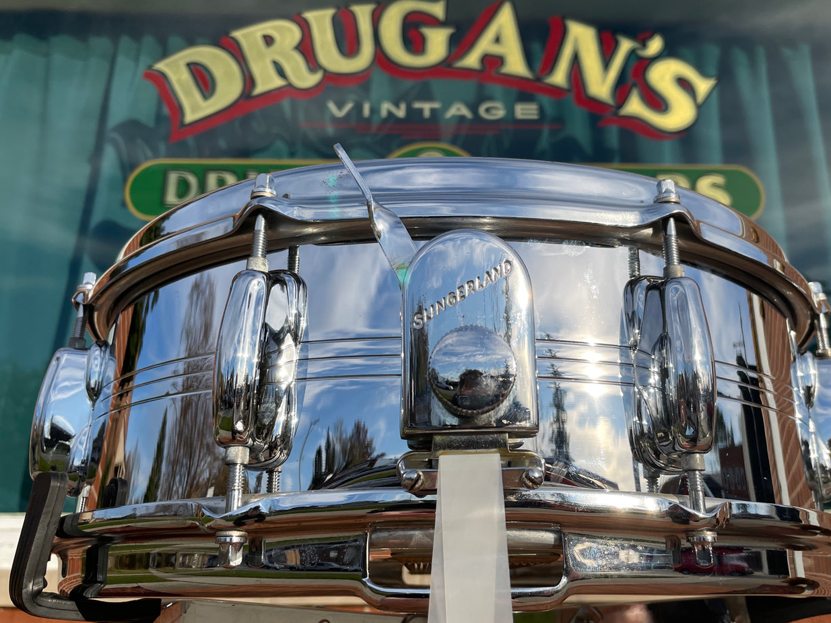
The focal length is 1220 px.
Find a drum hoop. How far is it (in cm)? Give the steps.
Position in the image: (469, 213)
Opposite edges: (133, 237), (766, 232)
Apparent span = sqrt((766 - 133)^2 + (237 - 232)^2) = 633 px
Actual span ≈ 30.8 cm
Distance from the camera = focal length * actual span / apparent span = 1220 * 30.8 / 633 = 59.4 cm
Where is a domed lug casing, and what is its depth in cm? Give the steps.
Position in the image: (469, 339)
Opposite edges: (465, 230), (471, 430)
Apparent span = sqrt((471 - 465)^2 + (430 - 230)^2) = 200 px
Actual span ≈ 8.1 cm
Distance from the camera = focal length * actual span / apparent span = 1220 * 8.1 / 200 = 49.4 cm
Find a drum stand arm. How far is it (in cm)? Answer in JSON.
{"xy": [40, 556], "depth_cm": 60.4}
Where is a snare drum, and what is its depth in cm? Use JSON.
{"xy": [352, 450], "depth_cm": 54.2}
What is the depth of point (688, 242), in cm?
60.2
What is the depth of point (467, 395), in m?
0.488
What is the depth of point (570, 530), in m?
0.535
